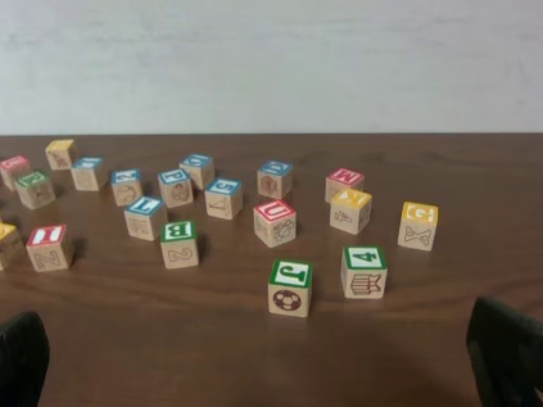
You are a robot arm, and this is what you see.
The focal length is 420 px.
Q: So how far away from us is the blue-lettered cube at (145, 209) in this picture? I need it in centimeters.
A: 39.9 centimeters.
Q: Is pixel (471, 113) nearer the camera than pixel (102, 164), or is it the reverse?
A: Pixel (102, 164).
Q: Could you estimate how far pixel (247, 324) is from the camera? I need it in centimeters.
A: 31.9 centimeters.
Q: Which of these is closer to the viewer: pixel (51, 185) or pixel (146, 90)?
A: Pixel (51, 185).
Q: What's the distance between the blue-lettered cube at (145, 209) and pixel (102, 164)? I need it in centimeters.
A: 13.7 centimeters.
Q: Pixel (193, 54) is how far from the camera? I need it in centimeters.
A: 57.1 centimeters.
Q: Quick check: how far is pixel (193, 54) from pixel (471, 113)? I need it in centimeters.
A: 39.9 centimeters.
